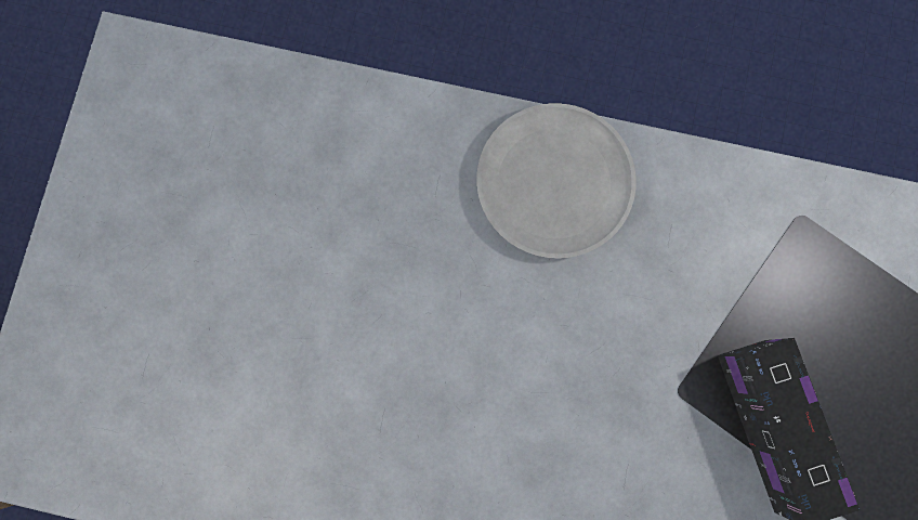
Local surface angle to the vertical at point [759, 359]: 90 degrees
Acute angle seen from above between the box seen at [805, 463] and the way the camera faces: 14 degrees
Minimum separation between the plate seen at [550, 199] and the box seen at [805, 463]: 16.8 cm
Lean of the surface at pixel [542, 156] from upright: 90 degrees
